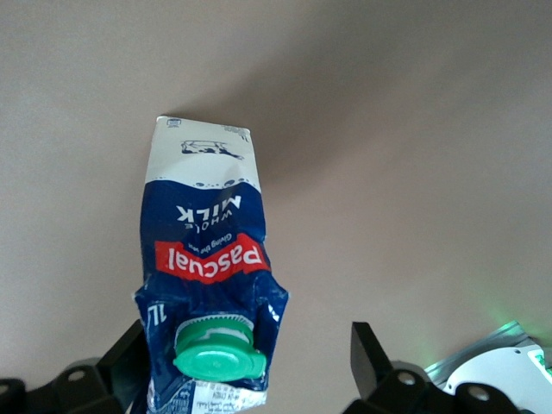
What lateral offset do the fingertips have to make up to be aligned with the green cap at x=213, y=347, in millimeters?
Left 12 millimeters.
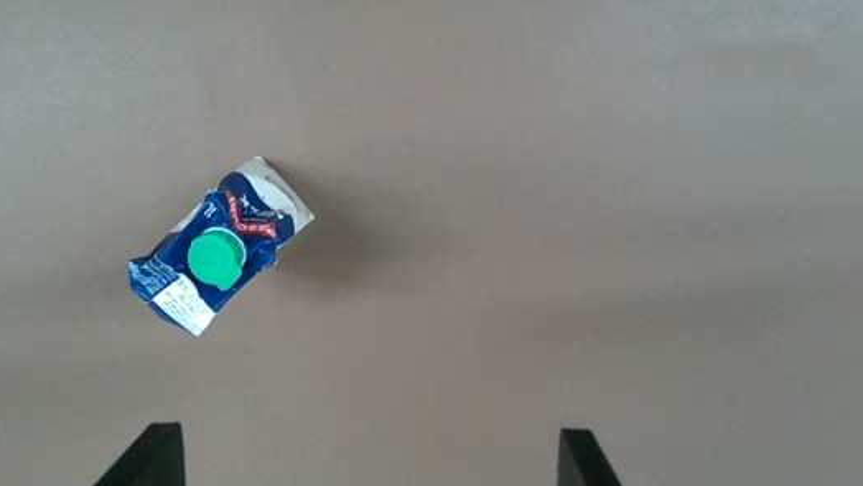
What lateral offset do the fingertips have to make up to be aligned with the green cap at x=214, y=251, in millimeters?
Left 109 millimeters.
